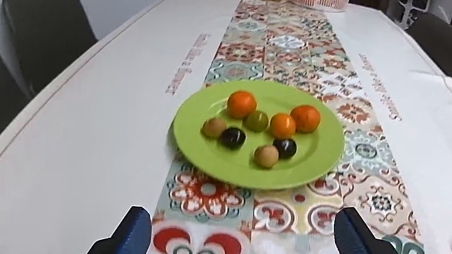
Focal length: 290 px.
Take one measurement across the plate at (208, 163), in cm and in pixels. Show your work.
Real span ≈ 21.3 cm
Opposite edges: (177, 111), (340, 158)
Span in the image = √((340 − 177)² + (158 − 111)²) = 170 px
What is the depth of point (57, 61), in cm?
88.8
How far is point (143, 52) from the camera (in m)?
0.570
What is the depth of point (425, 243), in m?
0.260
